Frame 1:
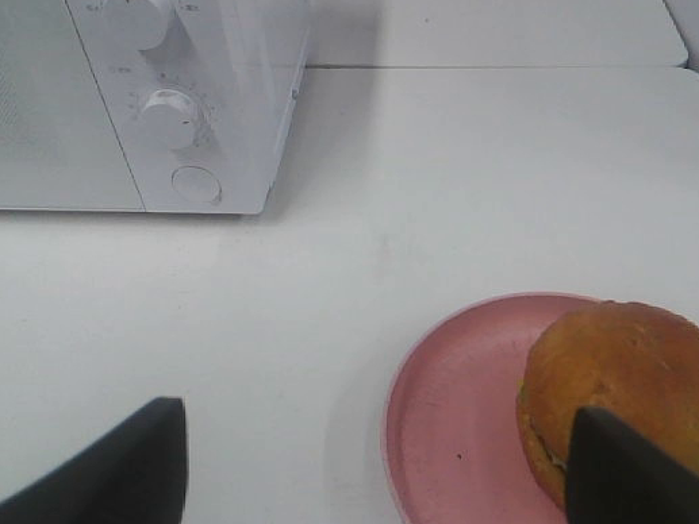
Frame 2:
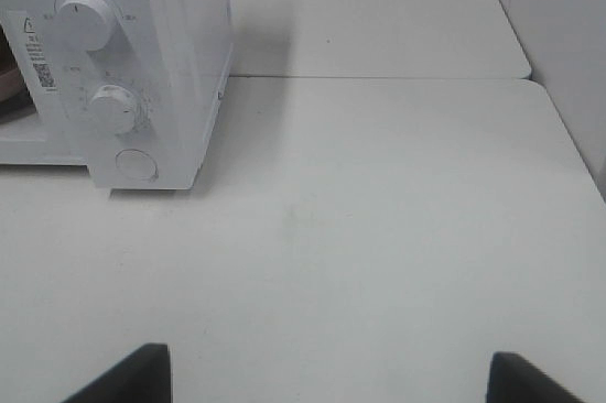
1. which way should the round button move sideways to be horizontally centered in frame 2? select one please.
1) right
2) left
1) right
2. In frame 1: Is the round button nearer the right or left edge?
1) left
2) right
1) left
